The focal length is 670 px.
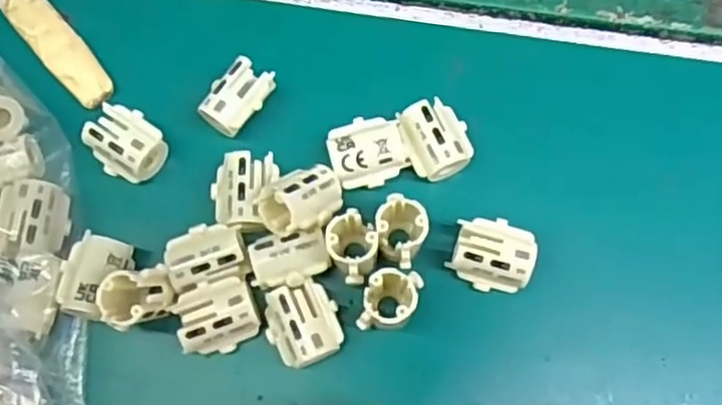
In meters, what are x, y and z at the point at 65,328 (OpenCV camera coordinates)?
(-0.085, 0.036, 0.193)

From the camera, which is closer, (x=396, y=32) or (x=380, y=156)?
(x=380, y=156)

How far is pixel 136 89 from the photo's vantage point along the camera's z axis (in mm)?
212

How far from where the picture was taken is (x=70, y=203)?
203mm

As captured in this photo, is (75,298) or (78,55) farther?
(78,55)

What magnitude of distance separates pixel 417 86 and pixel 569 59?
0.049 metres

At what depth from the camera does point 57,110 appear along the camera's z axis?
0.207m

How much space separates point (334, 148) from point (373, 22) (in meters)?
0.053

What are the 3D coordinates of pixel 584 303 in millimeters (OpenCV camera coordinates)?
(65, 29, 197)

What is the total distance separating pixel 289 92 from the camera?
0.704ft

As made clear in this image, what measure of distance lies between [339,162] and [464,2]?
0.243 feet

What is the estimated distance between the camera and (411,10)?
8.84 inches

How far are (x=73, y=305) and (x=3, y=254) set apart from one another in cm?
2.8

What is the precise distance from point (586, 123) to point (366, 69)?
0.071 m

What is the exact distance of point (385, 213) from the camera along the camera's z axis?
0.184 metres

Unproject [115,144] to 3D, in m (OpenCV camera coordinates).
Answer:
(-0.072, -0.017, 0.197)

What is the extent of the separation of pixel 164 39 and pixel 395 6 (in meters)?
0.076

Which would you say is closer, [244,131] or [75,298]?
[75,298]

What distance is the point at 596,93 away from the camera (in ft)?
0.691

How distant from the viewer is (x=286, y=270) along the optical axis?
0.611 feet

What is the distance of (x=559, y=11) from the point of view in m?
0.221
